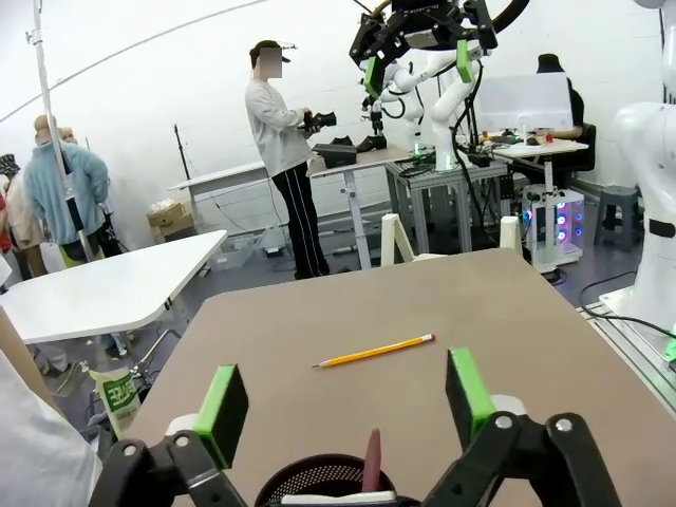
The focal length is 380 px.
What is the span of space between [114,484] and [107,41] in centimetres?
474.3

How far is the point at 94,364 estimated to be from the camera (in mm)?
2283

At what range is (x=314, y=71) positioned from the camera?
3507mm

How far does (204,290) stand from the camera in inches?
123.31

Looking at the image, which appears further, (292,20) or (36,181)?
(292,20)

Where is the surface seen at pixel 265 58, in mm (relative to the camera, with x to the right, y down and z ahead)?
(-475, -1306, 2169)

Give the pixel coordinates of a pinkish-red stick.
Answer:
[371,461]

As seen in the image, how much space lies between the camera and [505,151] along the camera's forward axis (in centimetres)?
208.6

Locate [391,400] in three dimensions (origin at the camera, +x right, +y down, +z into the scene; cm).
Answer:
(5.5, 14.7, 39.3)

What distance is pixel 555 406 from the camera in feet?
1.069

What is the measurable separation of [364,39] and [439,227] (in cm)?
241.0

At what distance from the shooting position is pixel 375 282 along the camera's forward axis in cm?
66.4

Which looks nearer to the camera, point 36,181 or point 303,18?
point 36,181

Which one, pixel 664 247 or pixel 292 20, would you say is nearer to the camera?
pixel 664 247

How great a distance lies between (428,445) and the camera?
327mm

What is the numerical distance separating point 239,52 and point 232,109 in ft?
1.999

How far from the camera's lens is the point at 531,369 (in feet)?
1.263

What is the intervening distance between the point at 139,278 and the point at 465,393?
1006mm
